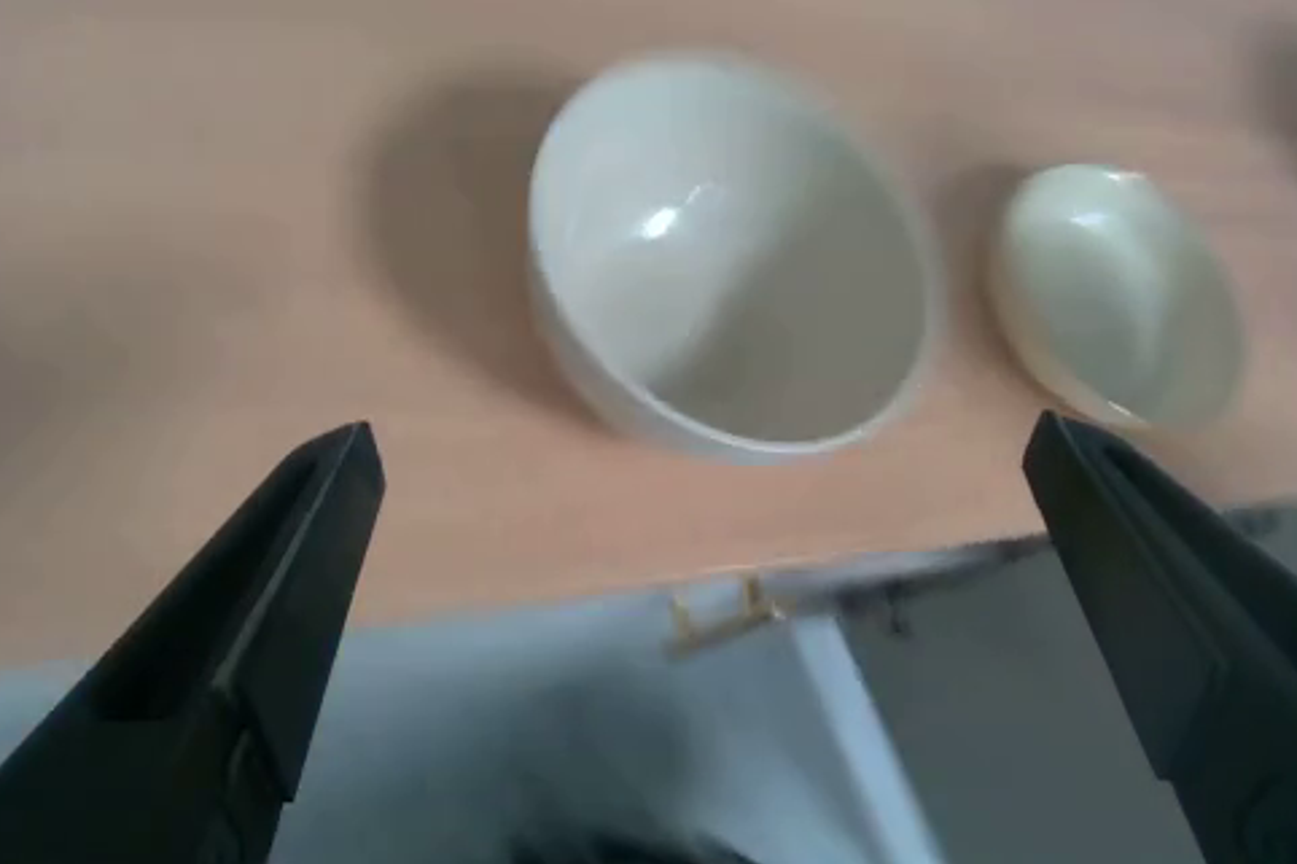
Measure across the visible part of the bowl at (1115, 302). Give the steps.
Real span ≈ 14.2 cm
Edges: (1014, 196), (1219, 413)
Span in pixels = √((1219 - 1014)² + (413 - 196)²) = 299 px
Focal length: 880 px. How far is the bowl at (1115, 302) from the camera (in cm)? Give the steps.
Depth = focal length × real span / span in pixels = 880 × 14.2 / 299 = 41.8 cm
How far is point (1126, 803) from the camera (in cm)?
76.8
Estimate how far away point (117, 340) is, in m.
0.265
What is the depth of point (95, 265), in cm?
27.2
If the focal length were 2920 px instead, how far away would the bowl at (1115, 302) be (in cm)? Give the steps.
Depth = focal length × real span / span in pixels = 2920 × 14.2 / 299 = 138.7 cm
